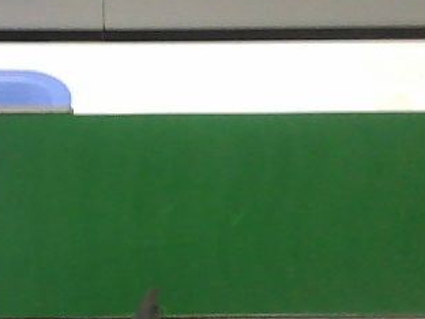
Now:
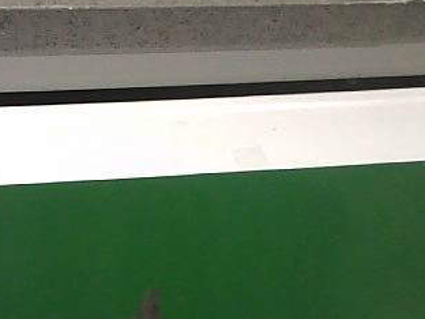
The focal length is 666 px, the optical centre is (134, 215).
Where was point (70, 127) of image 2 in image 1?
[198, 67]
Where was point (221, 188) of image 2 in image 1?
[366, 131]
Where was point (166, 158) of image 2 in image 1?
[299, 103]
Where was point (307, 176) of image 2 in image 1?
out of view
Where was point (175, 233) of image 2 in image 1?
[313, 174]
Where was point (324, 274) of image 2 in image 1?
out of view
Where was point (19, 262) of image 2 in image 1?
[150, 192]
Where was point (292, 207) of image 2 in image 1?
out of view
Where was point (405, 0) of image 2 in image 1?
out of view
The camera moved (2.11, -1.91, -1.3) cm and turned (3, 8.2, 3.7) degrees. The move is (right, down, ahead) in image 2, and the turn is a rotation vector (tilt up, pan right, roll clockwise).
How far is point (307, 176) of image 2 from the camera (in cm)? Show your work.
Match in image 1: out of view, so can't triangulate
Depth by eye ≈ 45.6 cm
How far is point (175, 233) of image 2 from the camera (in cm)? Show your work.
Match in image 1: (313, 174)
Lens distortion: small
Without the rotation = (313, 174) rotated by (-3, -8.2, -3.7) degrees = (212, 201)
Disparity in x = 212 − 175 = 37 px
Pixels from centre = 212 − 134 = 78 px
Depth = (focal length × move right − pixels from centre × move ahead) ÷ disparity = (666 × 2.11 − 78 × (-1.3)) ÷ 37 = (1405.26 − (-101.4)) ÷ 37 = 1506.66 ÷ 37 = 40.7 cm
